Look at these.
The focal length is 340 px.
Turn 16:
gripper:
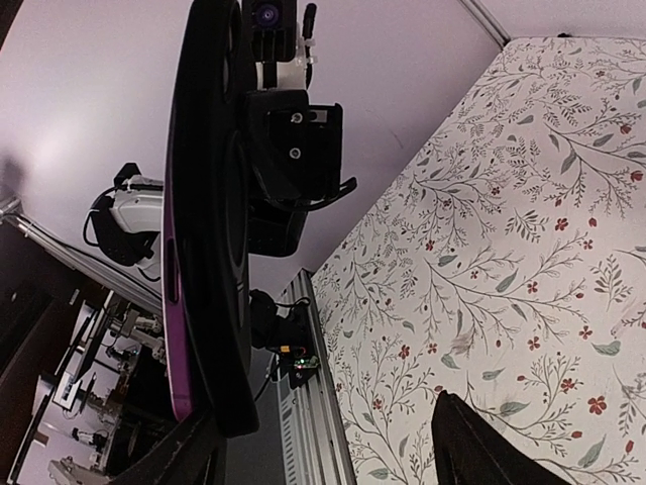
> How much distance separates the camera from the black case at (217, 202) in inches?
3.3
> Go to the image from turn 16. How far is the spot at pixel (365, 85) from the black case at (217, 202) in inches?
26.0
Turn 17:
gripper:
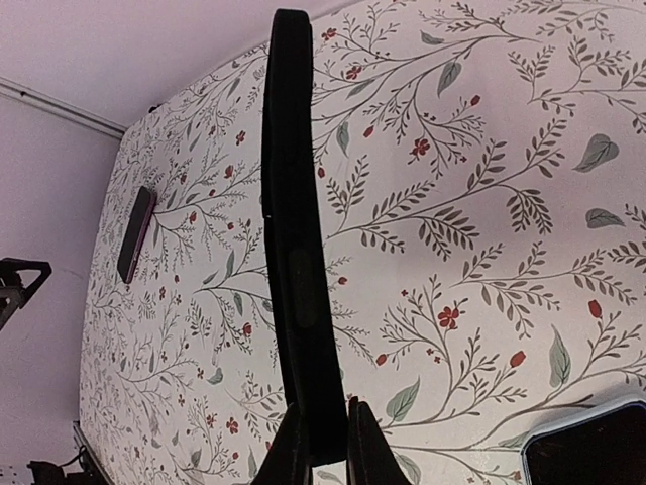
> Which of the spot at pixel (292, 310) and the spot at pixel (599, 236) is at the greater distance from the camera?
spot at pixel (599, 236)
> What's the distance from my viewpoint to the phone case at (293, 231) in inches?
3.3
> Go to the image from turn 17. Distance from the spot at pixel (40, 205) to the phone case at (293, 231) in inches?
31.8
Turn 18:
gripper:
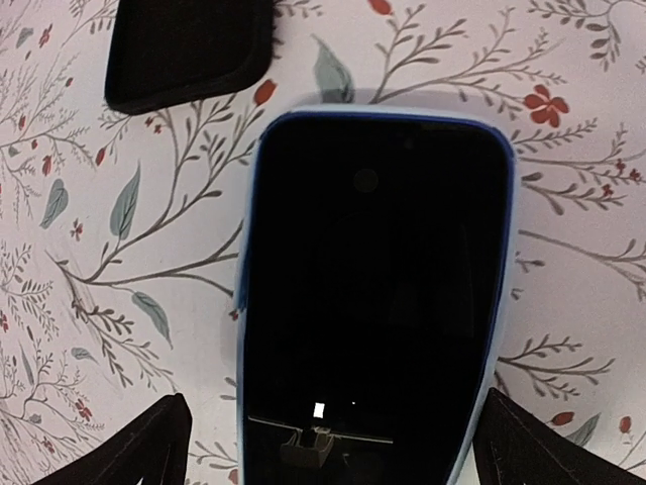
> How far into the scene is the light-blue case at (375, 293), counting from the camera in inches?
3.7
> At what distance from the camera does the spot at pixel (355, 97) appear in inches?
4.0
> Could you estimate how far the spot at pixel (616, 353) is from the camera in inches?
3.2
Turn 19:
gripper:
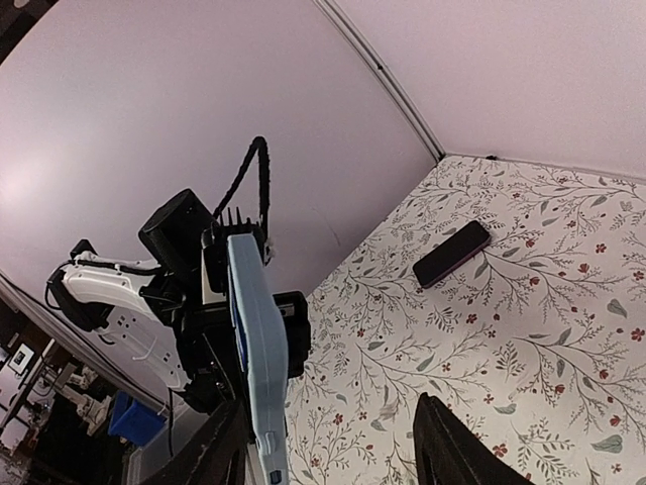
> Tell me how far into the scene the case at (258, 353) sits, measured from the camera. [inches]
3.8
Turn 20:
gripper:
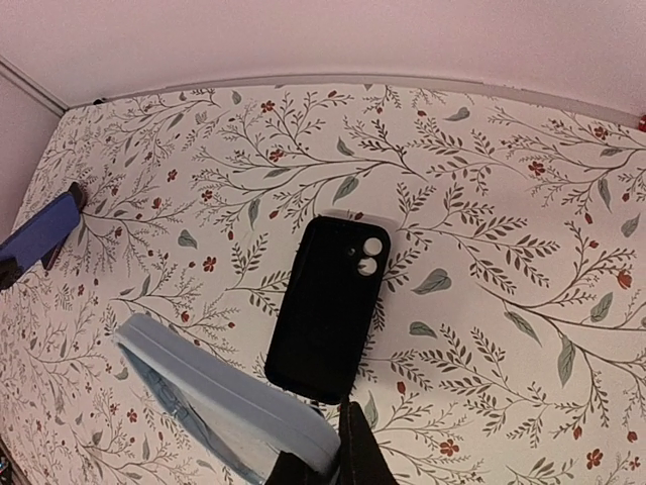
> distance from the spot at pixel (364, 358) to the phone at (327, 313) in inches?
1.9
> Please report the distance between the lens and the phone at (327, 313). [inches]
11.0
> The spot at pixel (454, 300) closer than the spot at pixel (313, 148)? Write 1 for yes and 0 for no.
1
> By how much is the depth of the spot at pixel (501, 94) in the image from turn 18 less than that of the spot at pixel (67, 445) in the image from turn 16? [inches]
92.2
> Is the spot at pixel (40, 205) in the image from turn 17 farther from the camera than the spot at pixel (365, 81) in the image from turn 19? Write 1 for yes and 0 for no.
0
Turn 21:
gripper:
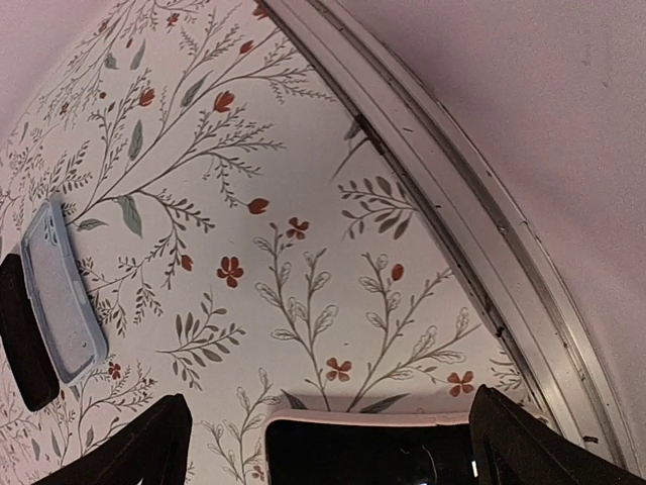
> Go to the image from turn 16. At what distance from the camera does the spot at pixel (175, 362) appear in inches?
3.3
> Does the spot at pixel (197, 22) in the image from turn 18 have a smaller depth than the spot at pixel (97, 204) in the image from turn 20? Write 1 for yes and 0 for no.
1
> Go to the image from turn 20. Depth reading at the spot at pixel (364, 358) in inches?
10.4
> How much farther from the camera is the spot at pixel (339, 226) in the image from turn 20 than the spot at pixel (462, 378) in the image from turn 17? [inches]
4.9
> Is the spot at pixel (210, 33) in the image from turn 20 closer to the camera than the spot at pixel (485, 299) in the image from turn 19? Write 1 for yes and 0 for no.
1
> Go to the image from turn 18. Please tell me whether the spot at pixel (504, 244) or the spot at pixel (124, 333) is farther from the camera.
spot at pixel (124, 333)
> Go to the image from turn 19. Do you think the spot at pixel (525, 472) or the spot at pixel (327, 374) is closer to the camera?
spot at pixel (525, 472)
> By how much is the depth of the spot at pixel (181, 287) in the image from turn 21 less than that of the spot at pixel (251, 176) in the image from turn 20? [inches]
6.4
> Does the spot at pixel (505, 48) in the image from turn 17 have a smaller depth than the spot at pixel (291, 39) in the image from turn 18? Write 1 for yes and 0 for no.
0
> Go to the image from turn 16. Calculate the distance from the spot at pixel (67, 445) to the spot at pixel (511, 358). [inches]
161.2
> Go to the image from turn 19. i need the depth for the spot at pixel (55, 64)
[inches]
20.4
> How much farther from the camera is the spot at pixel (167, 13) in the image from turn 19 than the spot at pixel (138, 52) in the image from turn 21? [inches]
13.9
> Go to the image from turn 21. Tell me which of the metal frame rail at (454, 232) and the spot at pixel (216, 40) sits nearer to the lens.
metal frame rail at (454, 232)
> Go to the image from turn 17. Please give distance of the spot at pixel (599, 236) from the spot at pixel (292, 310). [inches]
6.6
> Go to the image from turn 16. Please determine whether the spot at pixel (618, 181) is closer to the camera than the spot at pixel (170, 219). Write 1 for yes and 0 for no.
0
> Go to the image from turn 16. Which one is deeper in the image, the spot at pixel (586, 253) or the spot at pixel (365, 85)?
spot at pixel (365, 85)
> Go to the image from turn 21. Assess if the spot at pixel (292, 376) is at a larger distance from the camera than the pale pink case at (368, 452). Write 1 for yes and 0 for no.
1
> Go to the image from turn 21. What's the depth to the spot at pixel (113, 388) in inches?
8.1
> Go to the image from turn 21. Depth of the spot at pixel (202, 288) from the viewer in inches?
7.5
